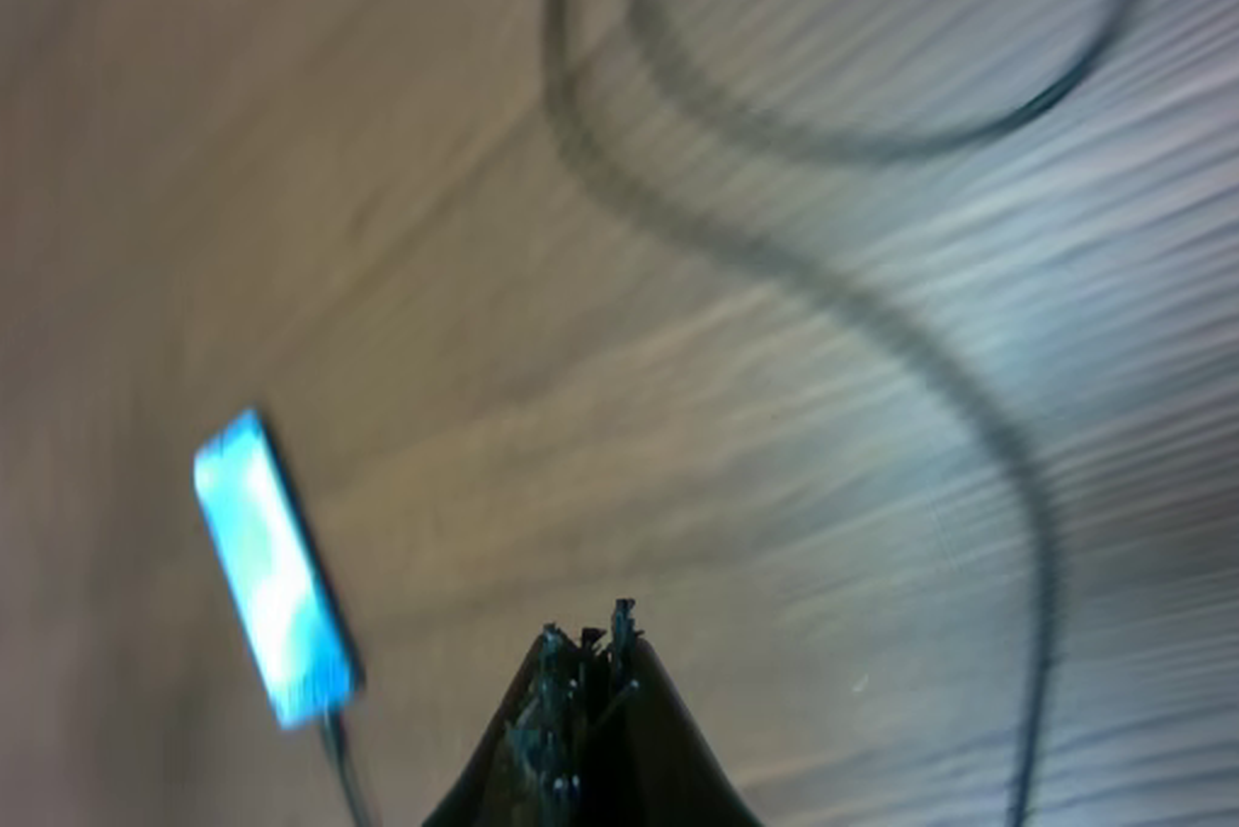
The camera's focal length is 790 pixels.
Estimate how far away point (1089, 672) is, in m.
0.235
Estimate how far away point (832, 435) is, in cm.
27.1
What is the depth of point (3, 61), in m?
0.575
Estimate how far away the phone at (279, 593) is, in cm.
43.5
